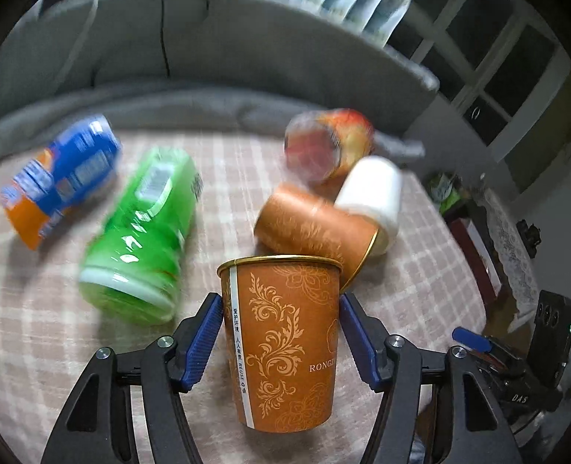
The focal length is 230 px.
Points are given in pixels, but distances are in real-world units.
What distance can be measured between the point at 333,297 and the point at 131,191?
13.6 cm

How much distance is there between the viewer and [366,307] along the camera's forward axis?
206 millimetres

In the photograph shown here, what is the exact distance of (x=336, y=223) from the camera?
0.16m

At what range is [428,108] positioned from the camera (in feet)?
1.26

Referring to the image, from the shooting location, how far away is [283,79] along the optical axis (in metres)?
0.29

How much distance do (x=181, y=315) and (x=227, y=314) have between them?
0.07 meters

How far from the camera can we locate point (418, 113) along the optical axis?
1.283 ft

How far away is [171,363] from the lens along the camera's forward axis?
6.3cm

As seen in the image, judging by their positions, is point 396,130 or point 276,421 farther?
point 396,130

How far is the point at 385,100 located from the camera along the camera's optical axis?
35.5 centimetres

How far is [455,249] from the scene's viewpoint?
34.0 cm

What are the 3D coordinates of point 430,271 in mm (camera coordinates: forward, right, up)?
(277, 209, -55)

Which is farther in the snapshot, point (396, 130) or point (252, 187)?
point (396, 130)

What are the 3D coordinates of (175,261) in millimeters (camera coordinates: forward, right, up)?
(122, -65, -17)

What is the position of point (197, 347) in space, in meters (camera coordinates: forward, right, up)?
(0.073, -0.033, -0.044)

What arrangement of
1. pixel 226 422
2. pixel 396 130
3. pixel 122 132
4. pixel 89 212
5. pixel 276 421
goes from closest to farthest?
1. pixel 276 421
2. pixel 226 422
3. pixel 89 212
4. pixel 122 132
5. pixel 396 130

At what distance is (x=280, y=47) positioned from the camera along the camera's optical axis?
23.7cm

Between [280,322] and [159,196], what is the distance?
10.7cm

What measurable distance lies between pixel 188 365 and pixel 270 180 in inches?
8.74

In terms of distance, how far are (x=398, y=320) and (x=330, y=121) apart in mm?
228

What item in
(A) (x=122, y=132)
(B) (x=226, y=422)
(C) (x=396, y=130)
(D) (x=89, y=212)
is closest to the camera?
(B) (x=226, y=422)

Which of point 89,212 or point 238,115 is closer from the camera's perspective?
point 89,212

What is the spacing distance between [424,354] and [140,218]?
15.6cm
